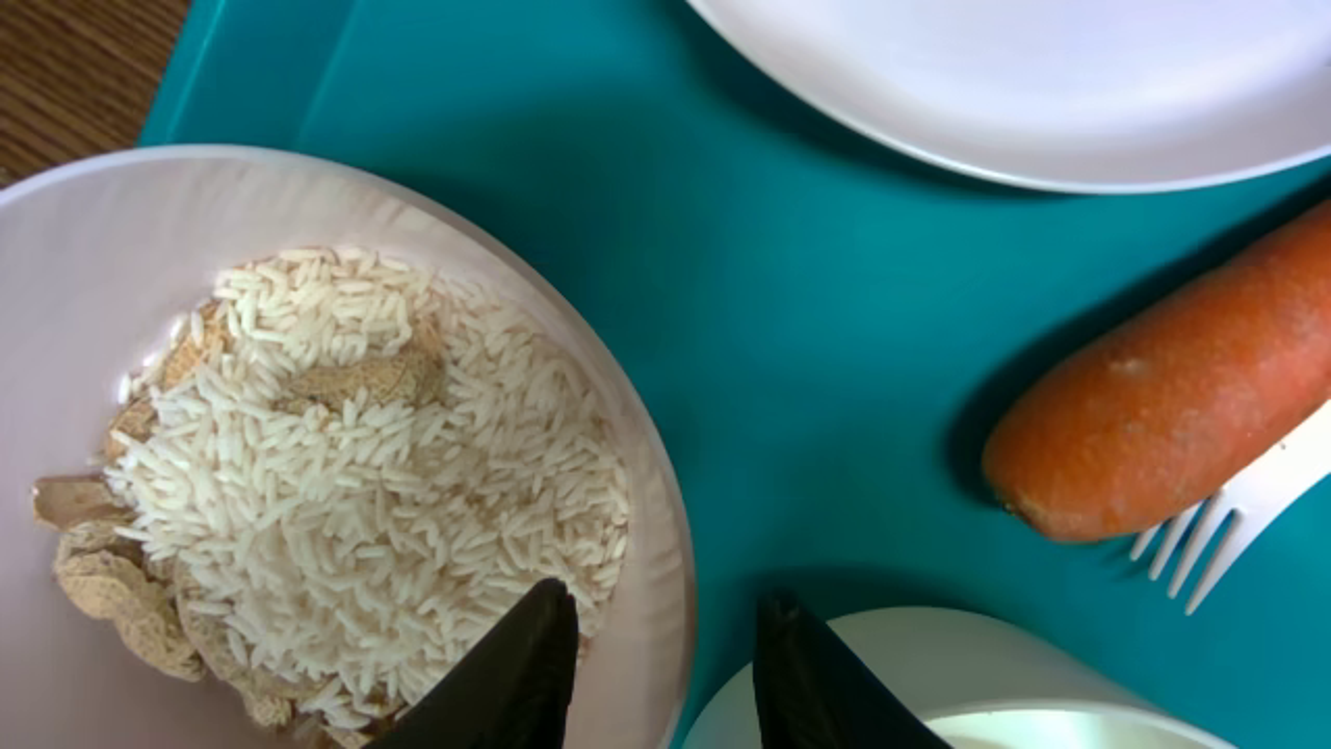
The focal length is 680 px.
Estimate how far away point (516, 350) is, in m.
0.121
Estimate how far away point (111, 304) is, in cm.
10.6
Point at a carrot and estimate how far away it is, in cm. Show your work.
Position in the image: (1171, 402)
Edge pixels: (1142, 314), (1238, 470)
Size in the image = √((1238 − 1142)² + (470 − 314)²) = 183 px
True size ≈ 2.9 cm
Distance = focal length × true size / size in the image = 680 × 2.9 / 183 = 10.8 cm
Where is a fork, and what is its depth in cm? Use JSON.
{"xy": [1292, 467], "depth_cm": 12.7}
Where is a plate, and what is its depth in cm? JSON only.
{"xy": [1047, 94], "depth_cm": 11.9}
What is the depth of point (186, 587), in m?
0.112
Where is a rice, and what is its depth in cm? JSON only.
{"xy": [367, 523], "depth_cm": 11.2}
